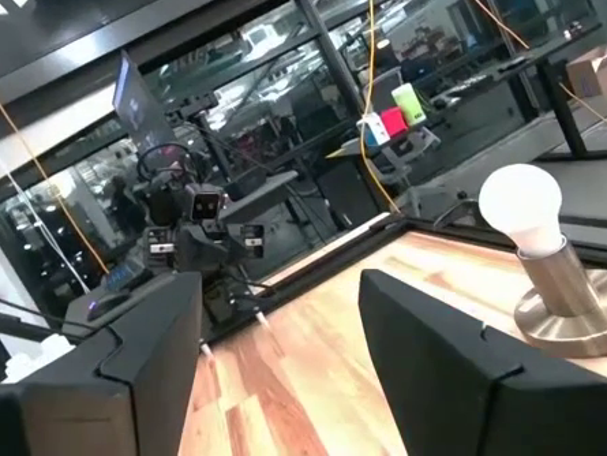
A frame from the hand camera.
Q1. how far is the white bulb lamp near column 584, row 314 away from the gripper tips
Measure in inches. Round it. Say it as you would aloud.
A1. Fifteen inches

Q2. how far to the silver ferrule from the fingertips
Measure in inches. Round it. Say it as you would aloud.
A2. Fourteen inches

